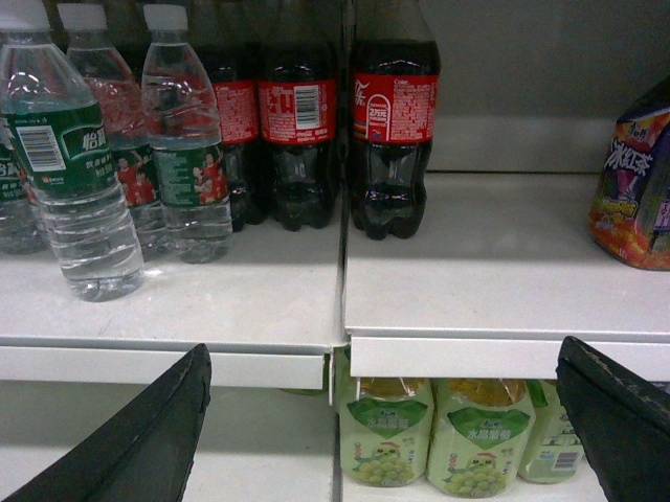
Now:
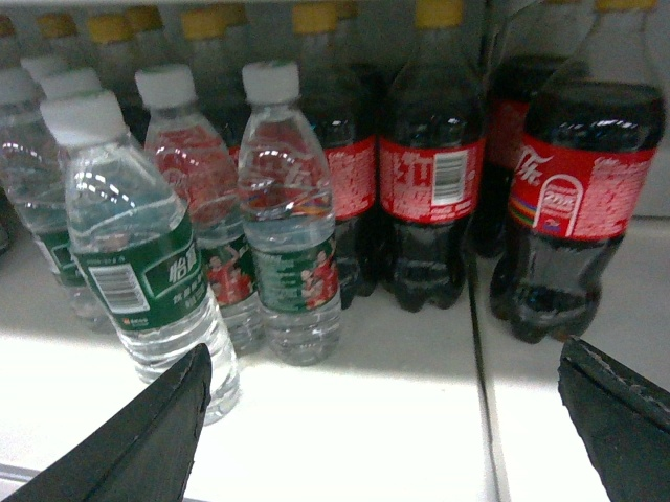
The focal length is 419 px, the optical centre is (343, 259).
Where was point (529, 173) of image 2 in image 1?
[359, 98]
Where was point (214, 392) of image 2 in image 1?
[119, 264]
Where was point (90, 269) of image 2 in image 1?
[17, 129]
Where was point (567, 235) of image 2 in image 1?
[387, 140]
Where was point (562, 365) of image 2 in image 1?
on the gripper
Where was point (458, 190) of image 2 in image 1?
[314, 118]
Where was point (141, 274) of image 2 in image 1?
[60, 136]
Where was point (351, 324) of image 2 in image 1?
[242, 240]
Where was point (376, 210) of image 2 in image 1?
[259, 144]
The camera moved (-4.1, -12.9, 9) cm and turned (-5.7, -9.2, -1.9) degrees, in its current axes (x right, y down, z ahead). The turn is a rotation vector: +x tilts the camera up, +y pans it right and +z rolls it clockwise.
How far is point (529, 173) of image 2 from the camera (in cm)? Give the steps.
Match in image 1: (359, 98)
Lens distortion: small
Without the rotation = (359, 98) rotated by (5.7, 9.2, 1.9) degrees = (436, 46)
Disparity in y = 46 - 173 = -127 px
Pixels from centre = 46 - 259 = -213 px
Depth = (focal length * move down - pixels from centre * move ahead) / disparity = (419 * (-12.9) - (-213) * 9) / (-127) = (-5405.1 - (-1917)) / (-127) = -3488.1 / (-127) = 27.5 cm
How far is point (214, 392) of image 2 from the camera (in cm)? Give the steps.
Match in image 1: (119, 264)
Lens distortion: small
Without the rotation = (119, 264) rotated by (5.7, 9.2, 1.9) degrees = (199, 217)
Disparity in y = 217 - 392 = -175 px
Pixels from centre = 217 - 259 = -42 px
Depth = (focal length * move down - pixels from centre * move ahead) / disparity = (419 * (-12.9) - (-42) * 9) / (-175) = (-5405.1 - (-378)) / (-175) = -5027.1 / (-175) = 28.7 cm
